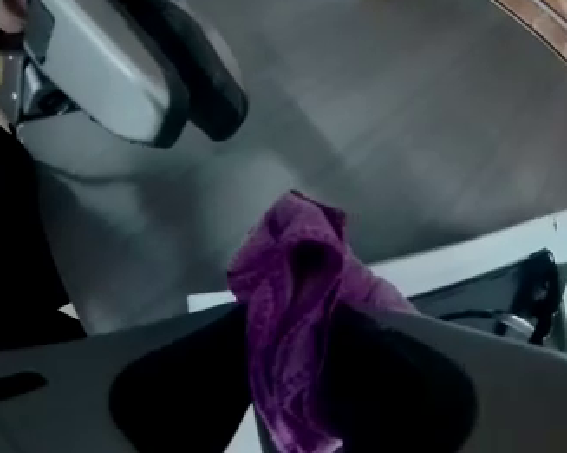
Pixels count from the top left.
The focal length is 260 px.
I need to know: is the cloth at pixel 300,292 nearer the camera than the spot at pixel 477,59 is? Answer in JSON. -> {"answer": true}
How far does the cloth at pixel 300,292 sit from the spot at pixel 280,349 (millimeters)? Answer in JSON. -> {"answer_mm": 20}
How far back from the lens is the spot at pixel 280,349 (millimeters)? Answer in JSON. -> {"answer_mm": 85}
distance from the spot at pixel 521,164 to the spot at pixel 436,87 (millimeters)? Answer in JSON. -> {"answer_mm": 142}
